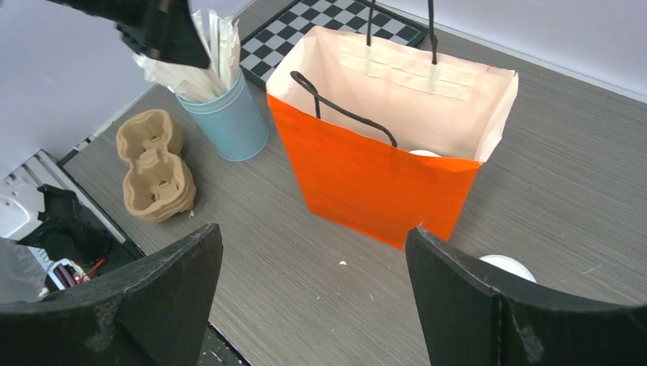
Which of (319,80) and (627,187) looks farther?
(627,187)

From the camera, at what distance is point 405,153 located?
0.289 metres

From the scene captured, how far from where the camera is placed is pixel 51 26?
640mm

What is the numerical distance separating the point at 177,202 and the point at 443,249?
1.682ft

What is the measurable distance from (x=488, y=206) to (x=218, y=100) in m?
0.438

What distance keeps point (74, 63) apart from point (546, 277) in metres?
0.921

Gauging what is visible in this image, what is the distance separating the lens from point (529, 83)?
2.065 ft

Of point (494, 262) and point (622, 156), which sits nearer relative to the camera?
point (494, 262)

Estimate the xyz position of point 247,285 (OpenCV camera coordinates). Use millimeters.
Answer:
(-117, 158, 530)

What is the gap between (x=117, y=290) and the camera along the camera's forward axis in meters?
0.077

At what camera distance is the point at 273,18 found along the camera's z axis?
0.799 meters

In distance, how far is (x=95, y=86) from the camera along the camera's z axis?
753 millimetres

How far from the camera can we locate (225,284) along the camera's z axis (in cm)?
53.6

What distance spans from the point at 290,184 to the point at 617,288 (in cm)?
48.8

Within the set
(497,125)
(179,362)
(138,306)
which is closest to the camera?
(138,306)

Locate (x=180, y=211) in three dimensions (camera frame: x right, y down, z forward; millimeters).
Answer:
(-234, 48, 566)

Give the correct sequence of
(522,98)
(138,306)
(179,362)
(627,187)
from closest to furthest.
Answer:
(138,306), (179,362), (627,187), (522,98)

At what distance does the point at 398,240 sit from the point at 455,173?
0.728 ft

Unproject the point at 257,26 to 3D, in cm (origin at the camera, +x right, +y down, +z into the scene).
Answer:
(-15.5, -36.7, 81.8)

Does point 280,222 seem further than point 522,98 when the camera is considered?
No

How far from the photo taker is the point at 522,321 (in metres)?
0.065

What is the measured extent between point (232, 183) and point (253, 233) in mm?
111

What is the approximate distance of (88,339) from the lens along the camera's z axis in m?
0.063
